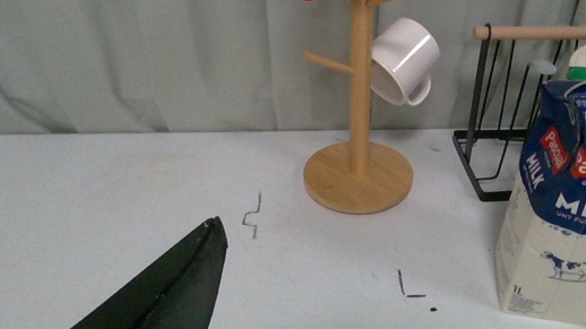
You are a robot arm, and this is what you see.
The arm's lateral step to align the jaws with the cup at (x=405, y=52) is 3.9cm to the right.
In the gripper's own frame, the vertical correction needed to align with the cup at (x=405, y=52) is 9.3cm down.
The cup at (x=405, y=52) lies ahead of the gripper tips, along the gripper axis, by 35.5cm.
